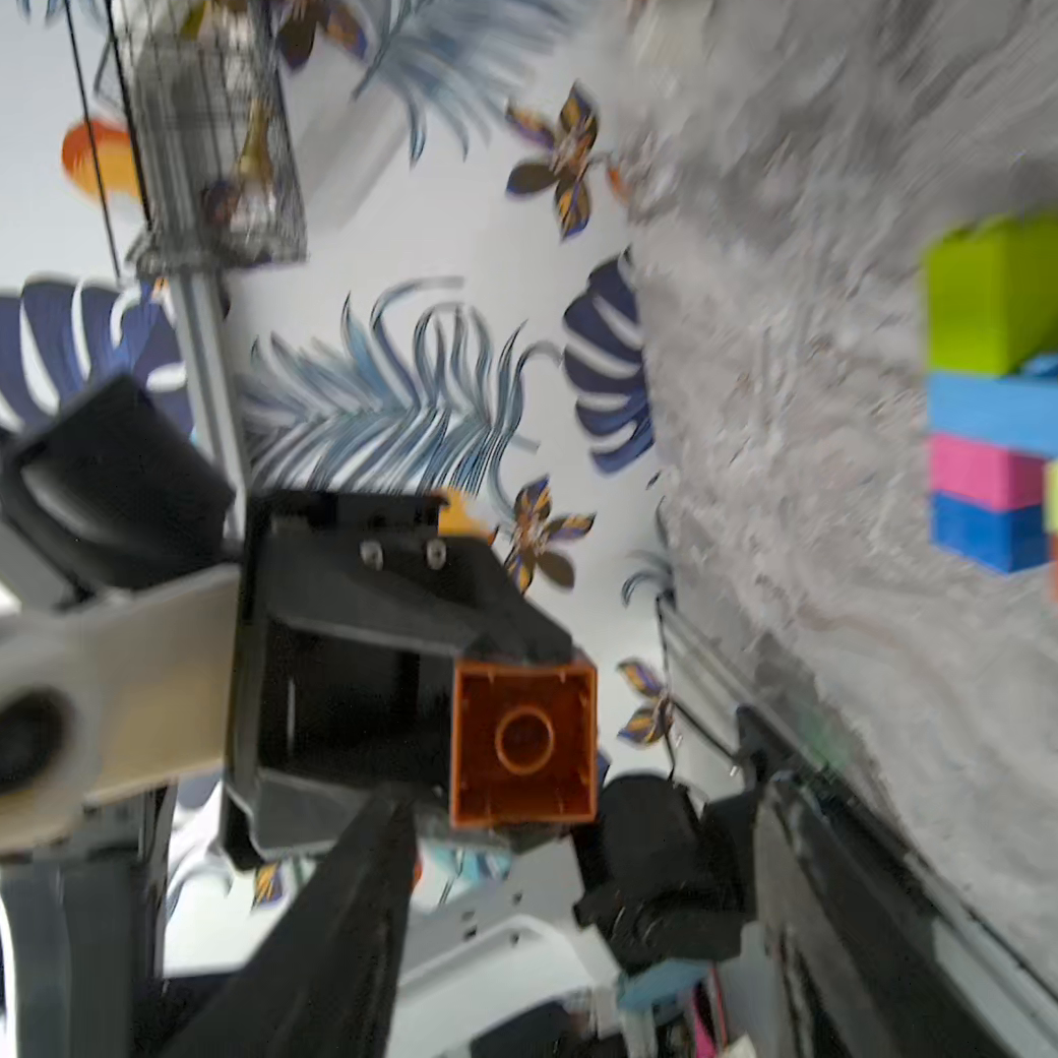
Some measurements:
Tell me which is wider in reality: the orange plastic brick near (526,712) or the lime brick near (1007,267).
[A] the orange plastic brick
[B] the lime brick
B

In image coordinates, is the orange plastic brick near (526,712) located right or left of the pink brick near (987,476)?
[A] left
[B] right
A

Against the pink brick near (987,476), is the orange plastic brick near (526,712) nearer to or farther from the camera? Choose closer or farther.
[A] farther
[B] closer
B

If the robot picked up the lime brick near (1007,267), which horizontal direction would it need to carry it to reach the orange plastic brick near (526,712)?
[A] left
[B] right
A

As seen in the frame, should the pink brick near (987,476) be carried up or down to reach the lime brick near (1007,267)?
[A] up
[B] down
A

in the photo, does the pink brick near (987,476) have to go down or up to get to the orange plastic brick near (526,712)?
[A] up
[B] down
B

